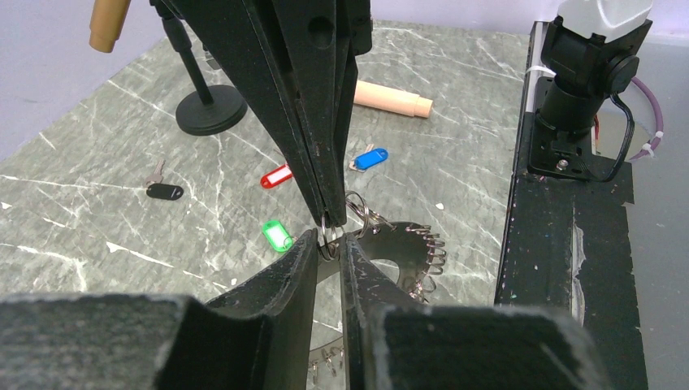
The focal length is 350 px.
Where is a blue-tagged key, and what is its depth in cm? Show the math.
Position in the image: (371, 158)
Endpoints: (355, 166), (386, 151)
Size in pixels = √((386 - 355)² + (166 - 151)²) = 34 px
Real size ≈ 4.8 cm
Distance from the camera = focal length × real size / size in pixels = 350 × 4.8 / 34 = 49.4 cm
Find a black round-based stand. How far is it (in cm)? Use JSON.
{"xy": [204, 119], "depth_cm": 52.5}
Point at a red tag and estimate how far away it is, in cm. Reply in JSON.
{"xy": [280, 174], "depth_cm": 45.7}
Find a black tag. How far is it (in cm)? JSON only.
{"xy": [161, 191], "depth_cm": 45.5}
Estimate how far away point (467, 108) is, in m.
0.514
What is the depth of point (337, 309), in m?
0.344
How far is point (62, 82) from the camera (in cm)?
58.0
